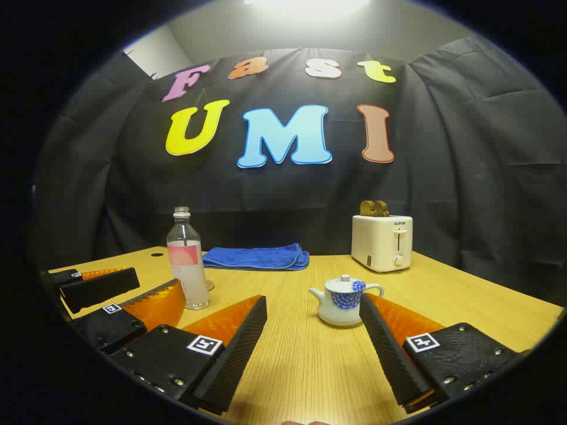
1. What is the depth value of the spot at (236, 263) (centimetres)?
48.0cm
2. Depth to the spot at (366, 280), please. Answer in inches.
15.0in
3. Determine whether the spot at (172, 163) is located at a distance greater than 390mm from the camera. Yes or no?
yes
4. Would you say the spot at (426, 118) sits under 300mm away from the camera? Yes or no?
no
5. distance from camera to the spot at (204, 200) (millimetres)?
655mm
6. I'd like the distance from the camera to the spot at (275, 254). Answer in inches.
21.4in
